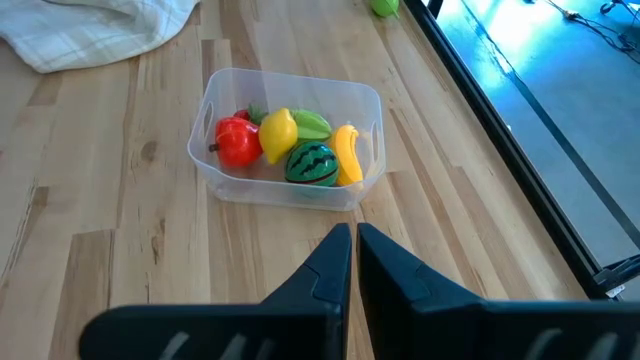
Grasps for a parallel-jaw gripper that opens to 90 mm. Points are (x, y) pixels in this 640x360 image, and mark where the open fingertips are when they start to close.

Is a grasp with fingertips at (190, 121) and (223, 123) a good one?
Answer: Yes

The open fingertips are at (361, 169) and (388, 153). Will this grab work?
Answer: No

